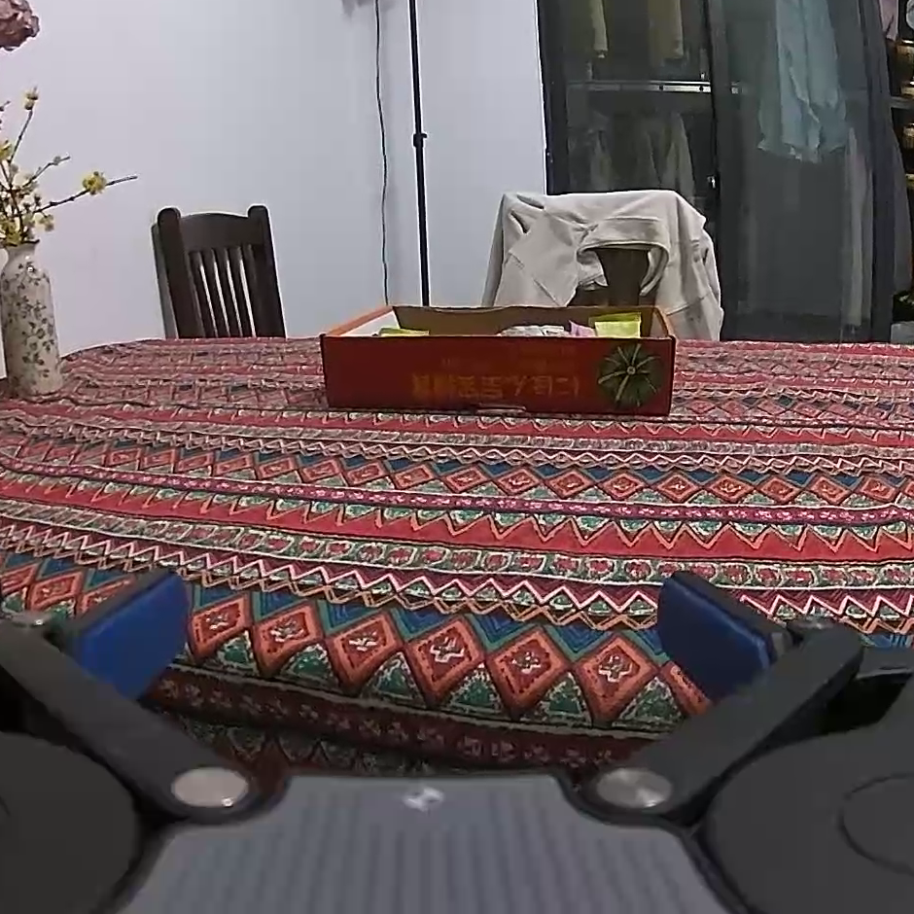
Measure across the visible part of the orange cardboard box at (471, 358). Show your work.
Actual size ≈ 32.3 cm
Endpoints: (322, 357), (674, 360)
Size in pixels = √((674 - 322)² + (360 - 357)²) = 352 px
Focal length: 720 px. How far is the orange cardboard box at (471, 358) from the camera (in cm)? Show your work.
Depth = focal length · actual size / size in pixels = 720 · 32.3 / 352 = 66.1 cm
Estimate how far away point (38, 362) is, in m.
0.80
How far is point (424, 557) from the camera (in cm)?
37.8
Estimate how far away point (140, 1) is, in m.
1.12
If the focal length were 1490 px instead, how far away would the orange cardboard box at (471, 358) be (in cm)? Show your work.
Depth = focal length · actual size / size in pixels = 1490 · 32.3 / 352 = 136.7 cm
